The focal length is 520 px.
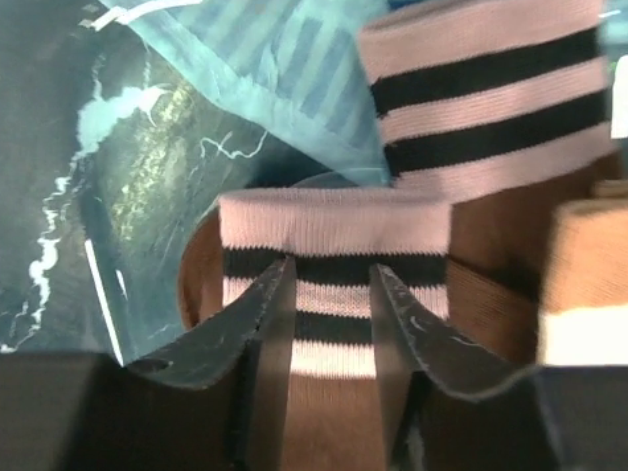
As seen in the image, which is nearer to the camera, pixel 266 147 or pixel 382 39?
pixel 382 39

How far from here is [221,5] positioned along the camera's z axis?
0.471ft

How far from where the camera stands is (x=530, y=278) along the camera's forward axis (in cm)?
15.4

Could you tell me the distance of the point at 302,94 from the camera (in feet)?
0.502

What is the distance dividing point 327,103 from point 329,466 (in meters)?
0.116

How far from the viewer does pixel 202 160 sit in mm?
164

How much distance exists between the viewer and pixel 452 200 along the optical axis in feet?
0.494

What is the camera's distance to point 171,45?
0.148 metres

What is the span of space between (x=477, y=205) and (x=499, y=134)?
0.072ft

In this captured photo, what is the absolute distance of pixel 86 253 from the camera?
17.8 centimetres

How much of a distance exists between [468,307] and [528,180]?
43 millimetres

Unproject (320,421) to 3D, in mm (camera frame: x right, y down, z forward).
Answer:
(2, 60, 169)

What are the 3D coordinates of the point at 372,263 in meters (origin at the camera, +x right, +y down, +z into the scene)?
(0.017, 0.008, 0.150)

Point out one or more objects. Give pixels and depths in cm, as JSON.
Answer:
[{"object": "brown sock", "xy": [329, 236], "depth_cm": 14.7}]

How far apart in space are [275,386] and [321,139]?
0.269 feet

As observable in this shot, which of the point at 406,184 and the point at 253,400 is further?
the point at 406,184

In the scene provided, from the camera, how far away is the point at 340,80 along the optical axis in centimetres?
15.1
